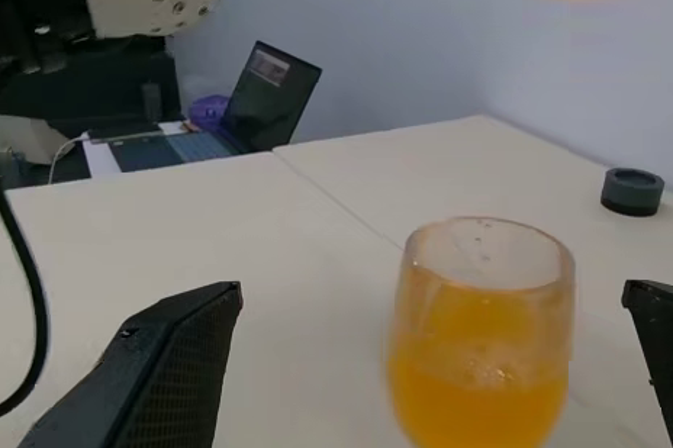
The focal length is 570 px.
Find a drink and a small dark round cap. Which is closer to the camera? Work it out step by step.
Drink: at (477, 360), depth: about 18.9 cm
Small dark round cap: at (633, 193), depth: about 62.8 cm
Depths: 18.9 < 62.8
Closer to the camera: drink
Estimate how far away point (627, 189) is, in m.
0.63
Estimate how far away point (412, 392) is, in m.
0.21
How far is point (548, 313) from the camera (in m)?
0.19
